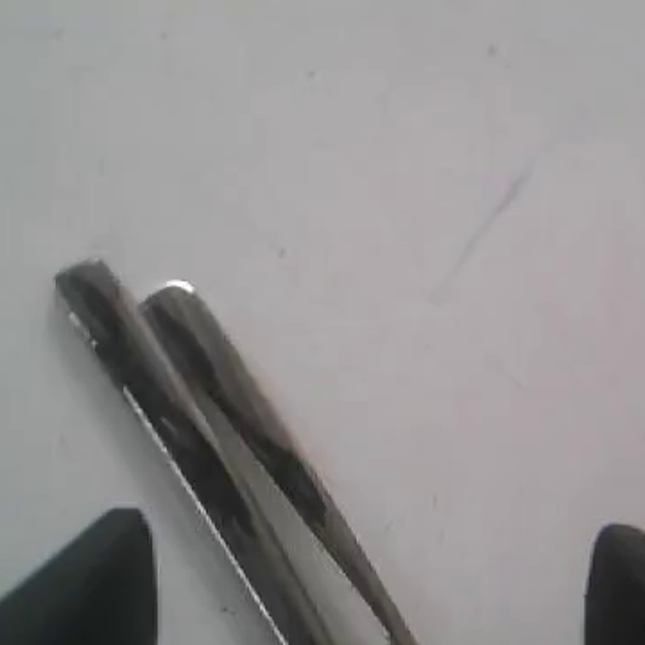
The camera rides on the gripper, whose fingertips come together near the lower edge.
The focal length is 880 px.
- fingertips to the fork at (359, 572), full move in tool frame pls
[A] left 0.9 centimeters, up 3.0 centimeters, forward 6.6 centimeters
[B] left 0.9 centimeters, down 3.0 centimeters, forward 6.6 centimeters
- [B]
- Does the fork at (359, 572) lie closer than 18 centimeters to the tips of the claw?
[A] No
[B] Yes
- [B]
